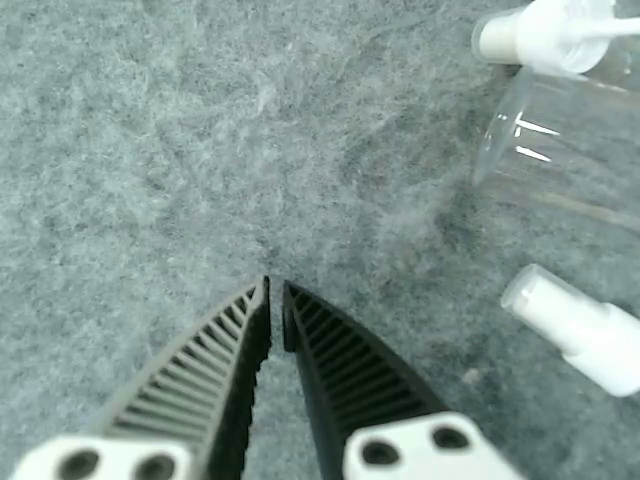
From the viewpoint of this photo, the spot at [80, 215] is 6.2 inches away.
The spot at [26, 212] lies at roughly 6.3 inches from the camera.
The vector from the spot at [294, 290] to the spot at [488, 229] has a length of 2.6 inches.
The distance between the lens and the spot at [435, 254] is 5.7 inches.
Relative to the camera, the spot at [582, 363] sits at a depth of 4.9 inches.
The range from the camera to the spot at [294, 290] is 5.2 inches.
